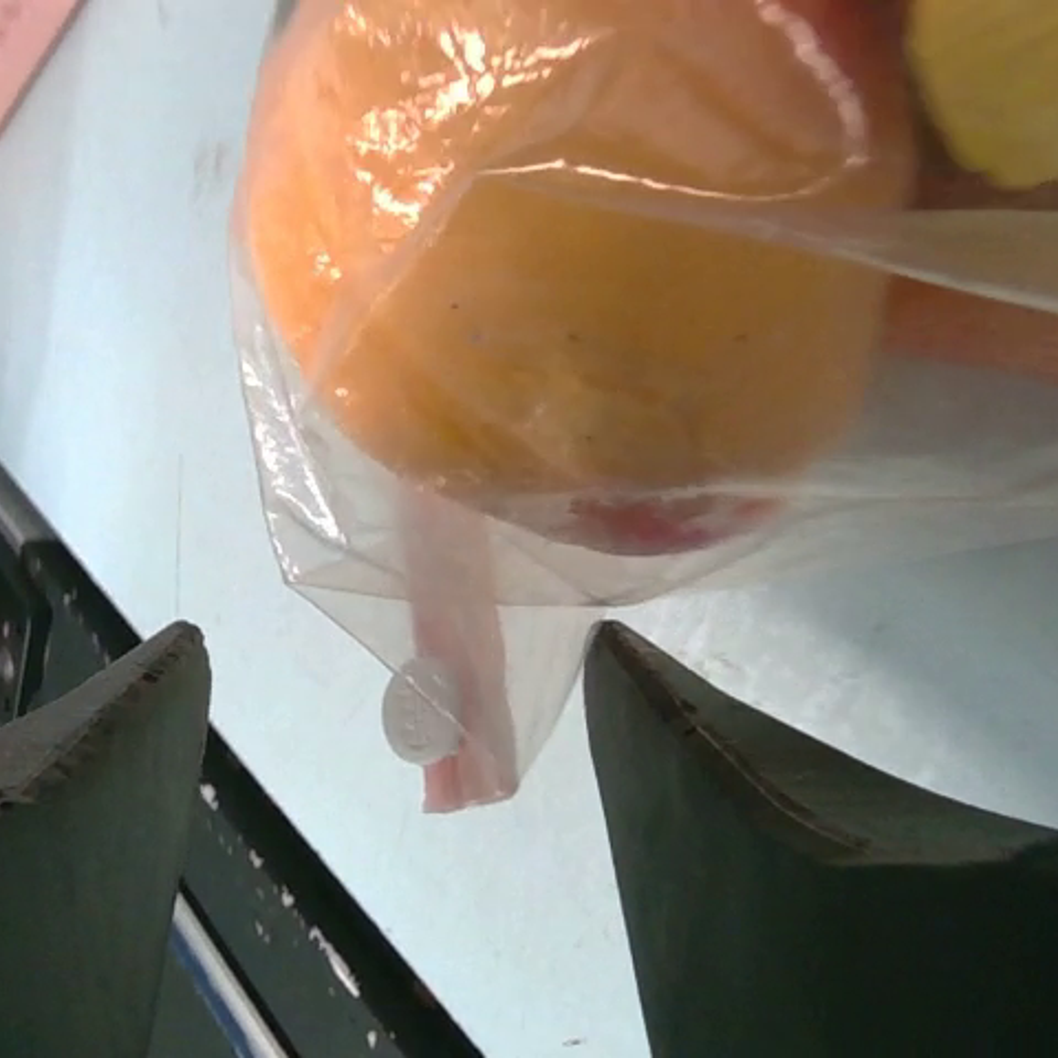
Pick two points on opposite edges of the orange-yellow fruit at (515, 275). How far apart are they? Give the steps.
Physical size: about 6.4 cm
Edges: (256, 275), (878, 275)
Size in the image = 878 - 256 = 622 px
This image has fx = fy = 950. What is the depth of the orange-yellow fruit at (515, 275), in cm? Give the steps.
Depth = focal length * physical size / size in the image = 950 * 6.4 / 622 = 9.8 cm
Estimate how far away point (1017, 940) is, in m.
0.049
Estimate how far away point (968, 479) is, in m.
0.142
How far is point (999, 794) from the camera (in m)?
0.141
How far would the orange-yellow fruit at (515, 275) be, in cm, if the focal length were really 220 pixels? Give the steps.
Depth = focal length * physical size / size in the image = 220 * 6.4 / 622 = 2.3 cm
